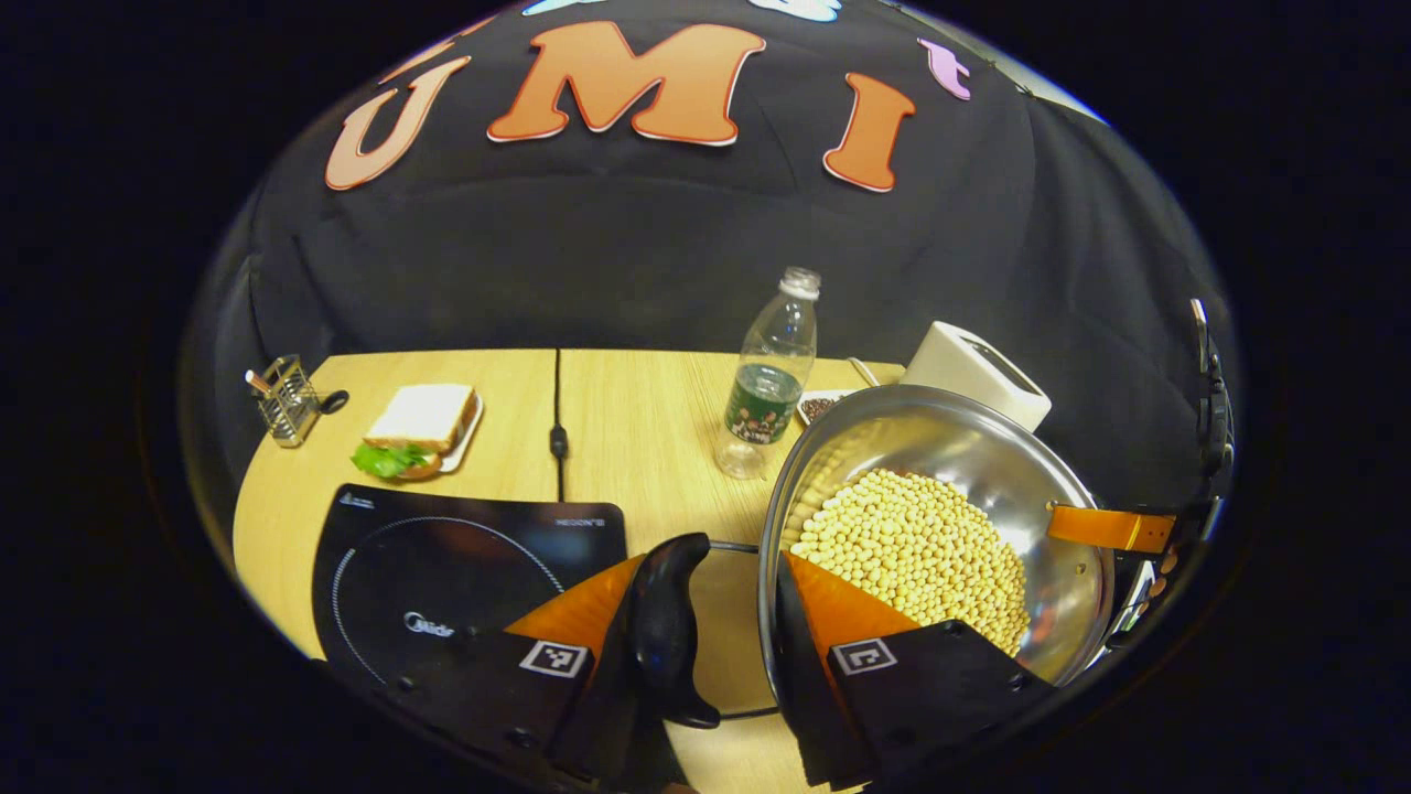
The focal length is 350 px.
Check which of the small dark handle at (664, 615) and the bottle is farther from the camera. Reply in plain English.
Between the small dark handle at (664, 615) and the bottle, the object deeper in the scene is the bottle.

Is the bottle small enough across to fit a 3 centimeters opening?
No.

